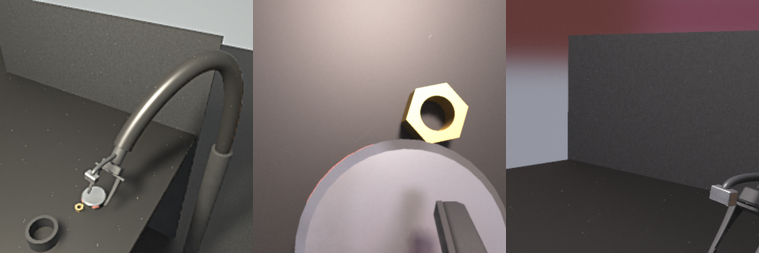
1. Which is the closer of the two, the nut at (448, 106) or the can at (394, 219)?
The can
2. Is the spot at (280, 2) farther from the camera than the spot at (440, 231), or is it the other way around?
The spot at (280, 2)
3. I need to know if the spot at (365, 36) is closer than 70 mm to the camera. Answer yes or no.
No
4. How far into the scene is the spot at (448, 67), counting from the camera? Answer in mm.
Approx. 169 mm
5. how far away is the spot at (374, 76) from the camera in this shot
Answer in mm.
Approx. 163 mm
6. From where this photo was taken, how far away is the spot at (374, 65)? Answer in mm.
Approx. 164 mm
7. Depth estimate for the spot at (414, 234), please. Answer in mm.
Approx. 123 mm
